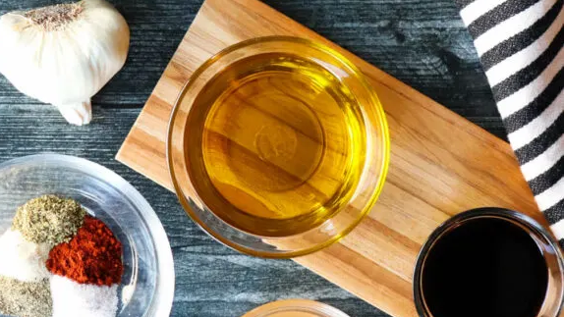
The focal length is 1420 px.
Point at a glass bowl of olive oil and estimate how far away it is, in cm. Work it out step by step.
Pixel: (278, 146)
Edges: (178, 194), (377, 98)
Span in the image = sqrt((377 - 178)^2 + (194 - 98)^2) = 221 px
Actual span ≈ 10.4 cm
Distance = focal length * actual span / span in the image = 1420 * 10.4 / 221 = 66.8 cm
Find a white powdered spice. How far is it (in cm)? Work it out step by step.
Pixel: (81, 304)
Edges: (52, 300), (115, 308)
Span in the image = sqrt((115 - 52)^2 + (308 - 300)^2) = 64 px
Actual span ≈ 3.0 cm
Distance = focal length * actual span / span in the image = 1420 * 3.0 / 64 = 66.6 cm
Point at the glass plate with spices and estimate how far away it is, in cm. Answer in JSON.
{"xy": [73, 272], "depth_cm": 66.6}
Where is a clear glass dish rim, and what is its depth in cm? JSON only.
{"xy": [161, 251], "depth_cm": 67.3}
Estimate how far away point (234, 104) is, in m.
0.671
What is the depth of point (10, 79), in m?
0.667
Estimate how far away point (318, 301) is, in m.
0.676
